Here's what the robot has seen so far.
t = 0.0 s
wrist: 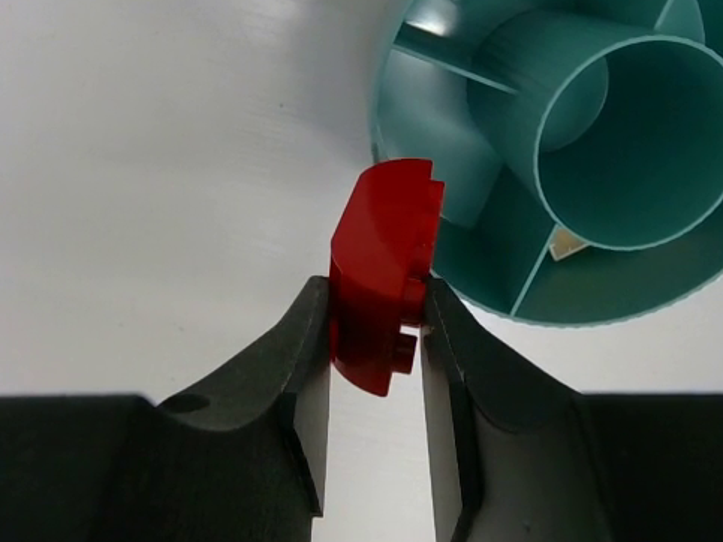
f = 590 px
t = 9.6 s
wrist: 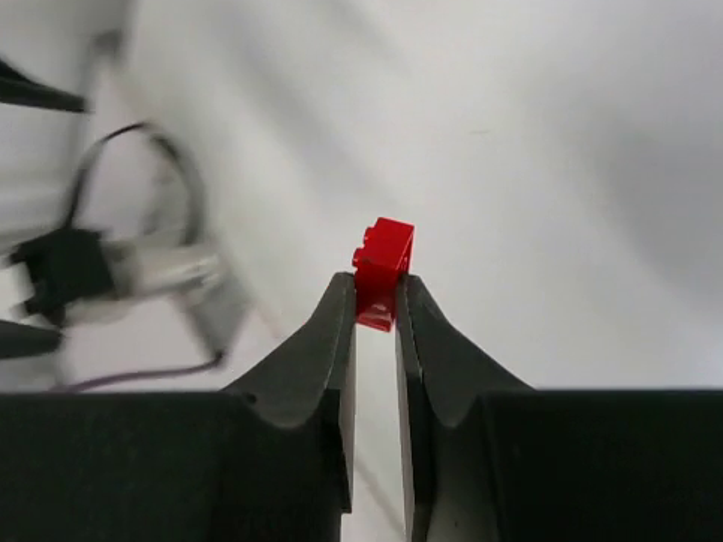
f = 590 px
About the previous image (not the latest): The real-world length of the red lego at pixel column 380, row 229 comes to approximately 2.2 inches.
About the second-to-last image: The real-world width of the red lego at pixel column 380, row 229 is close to 0.9 inches.
